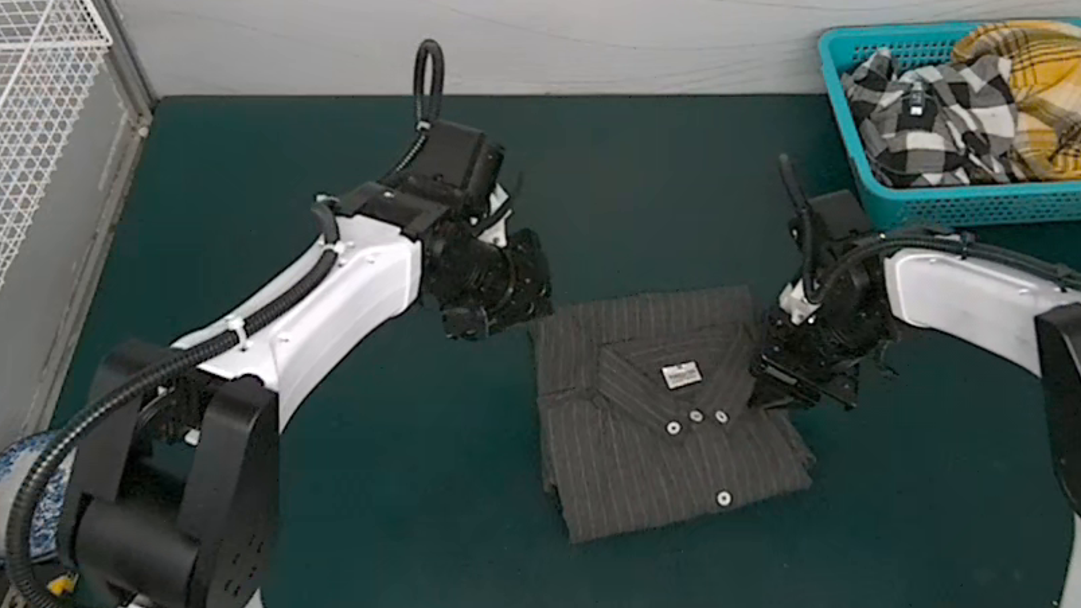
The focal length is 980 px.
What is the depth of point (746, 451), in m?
0.906
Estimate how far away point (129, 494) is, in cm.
48.8
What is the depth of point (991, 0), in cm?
119.1
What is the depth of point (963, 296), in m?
0.653
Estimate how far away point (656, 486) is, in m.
0.876
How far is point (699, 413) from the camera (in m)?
0.929
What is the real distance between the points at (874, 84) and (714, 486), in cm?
52.4
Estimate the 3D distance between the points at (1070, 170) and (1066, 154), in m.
0.018
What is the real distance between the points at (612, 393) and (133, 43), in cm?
74.1
